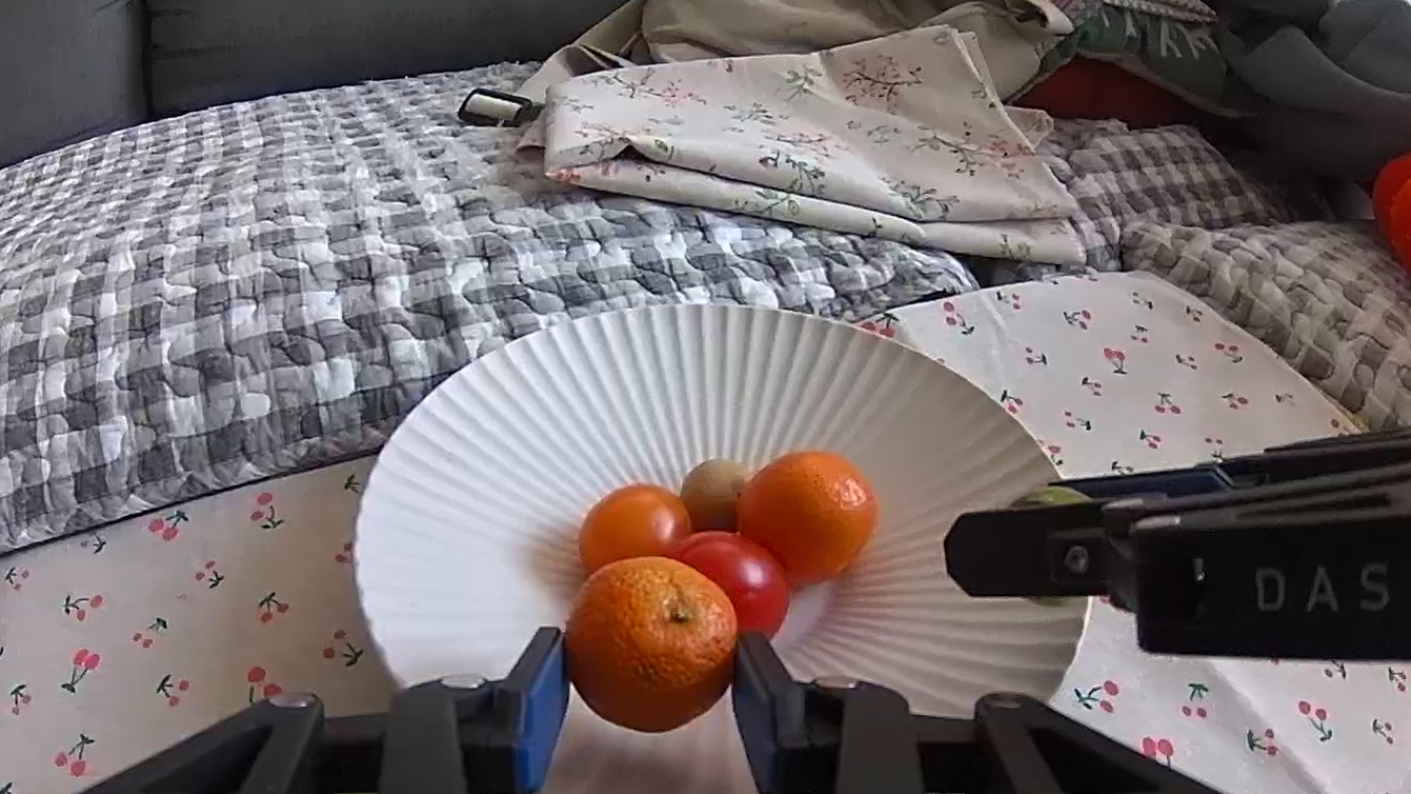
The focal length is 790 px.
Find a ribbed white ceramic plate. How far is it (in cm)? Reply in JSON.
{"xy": [478, 498], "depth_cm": 24.4}
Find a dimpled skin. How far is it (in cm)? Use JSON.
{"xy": [652, 631], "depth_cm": 14.2}
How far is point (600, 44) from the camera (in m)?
0.656
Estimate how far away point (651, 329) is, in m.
0.305
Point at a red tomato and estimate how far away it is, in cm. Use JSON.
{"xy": [752, 579], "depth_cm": 20.9}
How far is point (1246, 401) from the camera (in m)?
0.312
